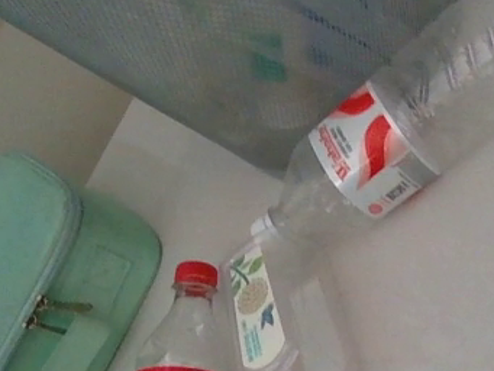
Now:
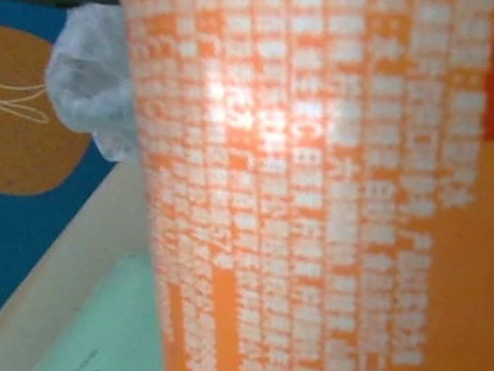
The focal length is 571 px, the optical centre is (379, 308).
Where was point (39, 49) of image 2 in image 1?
out of view
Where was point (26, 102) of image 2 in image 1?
out of view
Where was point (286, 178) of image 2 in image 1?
out of view
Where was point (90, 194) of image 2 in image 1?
out of view
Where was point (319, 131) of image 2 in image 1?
out of view
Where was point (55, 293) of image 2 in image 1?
out of view
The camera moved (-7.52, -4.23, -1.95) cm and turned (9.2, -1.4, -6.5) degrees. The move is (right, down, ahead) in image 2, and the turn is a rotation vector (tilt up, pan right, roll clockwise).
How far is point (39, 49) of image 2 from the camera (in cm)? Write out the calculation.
Same point in image 1: out of view, so can't triangulate
Estimated depth ≈ 55.6 cm
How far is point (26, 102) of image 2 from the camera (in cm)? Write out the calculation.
Same point in image 1: out of view, so can't triangulate
Estimated depth ≈ 56.2 cm
